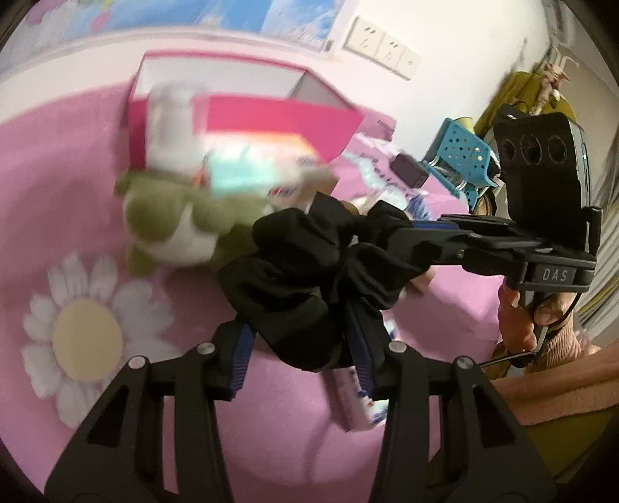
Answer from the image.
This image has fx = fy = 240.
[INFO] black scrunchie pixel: x=310, y=271
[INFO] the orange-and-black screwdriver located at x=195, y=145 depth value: not visible
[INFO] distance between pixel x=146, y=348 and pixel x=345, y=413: 140 millimeters
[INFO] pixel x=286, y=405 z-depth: 127 millimeters
